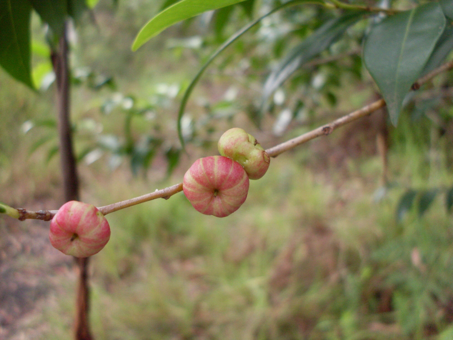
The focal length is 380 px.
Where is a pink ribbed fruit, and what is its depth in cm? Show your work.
Location: (216, 185)
Edges: (183, 182), (248, 189)
Span in pixels = √((248 - 183)² + (189 - 182)²) = 65 px
Actual span ≈ 1.5 cm
Depth = focal length × actual span / span in pixels = 380 × 1.5 / 65 = 8.8 cm
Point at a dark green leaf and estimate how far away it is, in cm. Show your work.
Location: (402, 51)
Edges: (382, 95), (424, 5)
Span in pixels = √((424 - 382)² + (95 - 5)²) = 99 px
Actual span ≈ 2.7 cm
Depth = focal length × actual span / span in pixels = 380 × 2.7 / 99 = 10.4 cm
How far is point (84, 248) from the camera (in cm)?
8.3
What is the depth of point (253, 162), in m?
0.089
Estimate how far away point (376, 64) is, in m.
0.101
